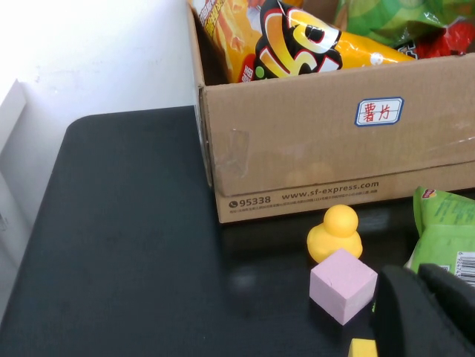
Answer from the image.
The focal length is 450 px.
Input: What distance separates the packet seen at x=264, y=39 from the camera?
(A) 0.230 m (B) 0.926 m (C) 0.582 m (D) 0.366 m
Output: D
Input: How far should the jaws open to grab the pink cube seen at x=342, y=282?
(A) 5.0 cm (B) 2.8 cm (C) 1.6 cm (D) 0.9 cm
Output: A
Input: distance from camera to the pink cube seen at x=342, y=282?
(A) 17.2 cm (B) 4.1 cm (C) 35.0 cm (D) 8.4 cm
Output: C
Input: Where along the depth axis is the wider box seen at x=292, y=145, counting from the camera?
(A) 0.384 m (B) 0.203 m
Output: A
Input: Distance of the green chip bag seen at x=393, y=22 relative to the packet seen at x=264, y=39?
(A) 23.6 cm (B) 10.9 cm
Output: B
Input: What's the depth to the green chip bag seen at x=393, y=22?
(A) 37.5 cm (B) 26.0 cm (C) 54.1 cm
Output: A
